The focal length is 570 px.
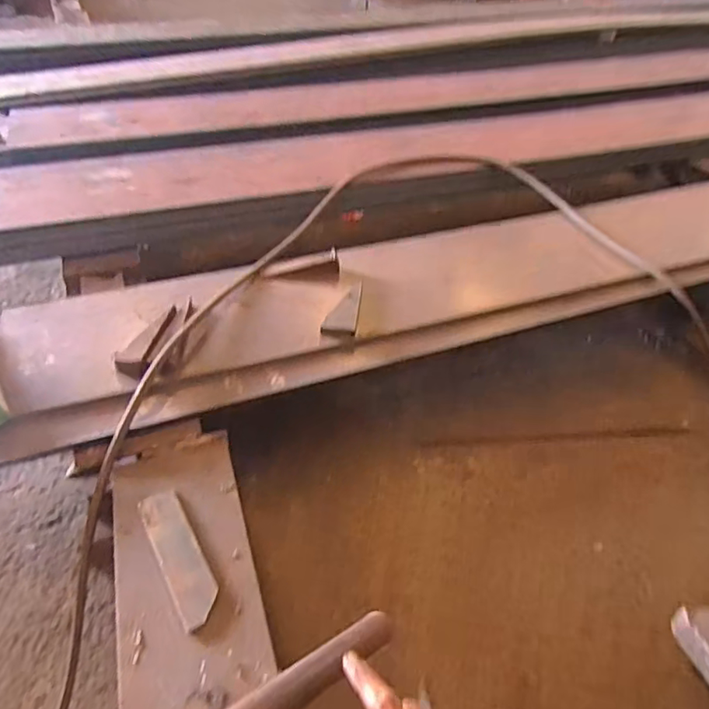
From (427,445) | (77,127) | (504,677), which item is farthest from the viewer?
(77,127)

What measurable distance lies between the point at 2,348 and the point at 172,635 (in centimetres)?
72.9

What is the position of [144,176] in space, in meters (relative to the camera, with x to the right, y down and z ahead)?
(-0.660, -0.560, 1.773)

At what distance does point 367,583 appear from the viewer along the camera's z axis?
123.7 cm

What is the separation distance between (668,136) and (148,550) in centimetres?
248.5

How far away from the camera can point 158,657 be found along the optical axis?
0.740 meters

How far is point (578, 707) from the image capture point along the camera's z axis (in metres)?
1.071

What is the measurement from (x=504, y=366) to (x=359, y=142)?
3.844ft

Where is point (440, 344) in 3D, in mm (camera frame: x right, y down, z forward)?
(187, -23, 1233)

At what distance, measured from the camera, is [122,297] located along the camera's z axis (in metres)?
1.274

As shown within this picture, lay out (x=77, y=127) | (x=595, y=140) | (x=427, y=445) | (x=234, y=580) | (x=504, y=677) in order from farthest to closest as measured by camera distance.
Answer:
(x=595, y=140) > (x=77, y=127) > (x=427, y=445) > (x=504, y=677) > (x=234, y=580)

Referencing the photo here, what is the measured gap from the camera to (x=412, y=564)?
129.8cm

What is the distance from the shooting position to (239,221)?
217.2cm

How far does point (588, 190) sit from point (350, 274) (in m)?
1.681

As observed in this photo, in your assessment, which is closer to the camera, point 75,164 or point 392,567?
point 392,567

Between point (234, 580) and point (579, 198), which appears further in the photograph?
point (579, 198)

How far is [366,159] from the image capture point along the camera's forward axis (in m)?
2.306

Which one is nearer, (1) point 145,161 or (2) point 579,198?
(1) point 145,161

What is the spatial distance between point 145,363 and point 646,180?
2.247m

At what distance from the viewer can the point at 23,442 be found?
0.981 m

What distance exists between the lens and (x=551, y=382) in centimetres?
178.1

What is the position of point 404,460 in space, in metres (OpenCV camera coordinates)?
(0.131, 0.278, 1.482)

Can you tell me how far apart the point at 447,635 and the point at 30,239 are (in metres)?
1.416
